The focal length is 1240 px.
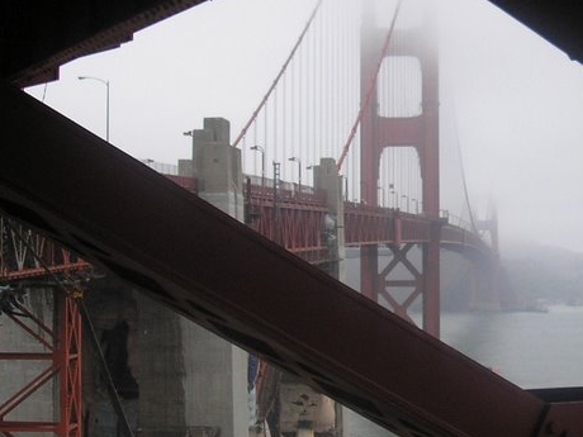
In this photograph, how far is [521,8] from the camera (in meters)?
3.28

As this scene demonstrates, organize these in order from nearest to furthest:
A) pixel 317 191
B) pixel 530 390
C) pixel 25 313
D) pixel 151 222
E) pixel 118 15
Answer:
pixel 151 222 → pixel 530 390 → pixel 118 15 → pixel 25 313 → pixel 317 191

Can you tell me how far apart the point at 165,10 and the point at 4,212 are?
2246 millimetres

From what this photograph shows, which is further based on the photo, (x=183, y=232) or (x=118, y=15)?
(x=118, y=15)

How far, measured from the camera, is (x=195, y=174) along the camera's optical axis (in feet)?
99.1

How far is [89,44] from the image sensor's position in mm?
6202

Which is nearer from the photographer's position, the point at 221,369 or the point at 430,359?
the point at 430,359

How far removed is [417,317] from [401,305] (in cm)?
1842

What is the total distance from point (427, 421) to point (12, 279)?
22.0m

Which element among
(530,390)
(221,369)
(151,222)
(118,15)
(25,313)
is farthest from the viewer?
(221,369)

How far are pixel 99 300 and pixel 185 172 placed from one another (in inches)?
275

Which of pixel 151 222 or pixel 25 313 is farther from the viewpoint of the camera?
pixel 25 313

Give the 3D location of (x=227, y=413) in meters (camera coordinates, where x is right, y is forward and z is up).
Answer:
(-1.60, 31.75, -4.93)

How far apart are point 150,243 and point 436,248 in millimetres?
47112

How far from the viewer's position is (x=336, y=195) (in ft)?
126

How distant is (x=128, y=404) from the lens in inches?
1378

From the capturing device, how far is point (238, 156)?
31.0m

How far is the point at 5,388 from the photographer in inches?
1331

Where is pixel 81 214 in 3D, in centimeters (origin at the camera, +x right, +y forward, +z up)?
(-40, 243, 1)

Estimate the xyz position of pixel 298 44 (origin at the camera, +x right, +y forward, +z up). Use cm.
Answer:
(30, 5245, 732)

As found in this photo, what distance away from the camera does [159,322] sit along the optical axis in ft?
111

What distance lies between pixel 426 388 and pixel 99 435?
3345 cm

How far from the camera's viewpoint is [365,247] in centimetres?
4442
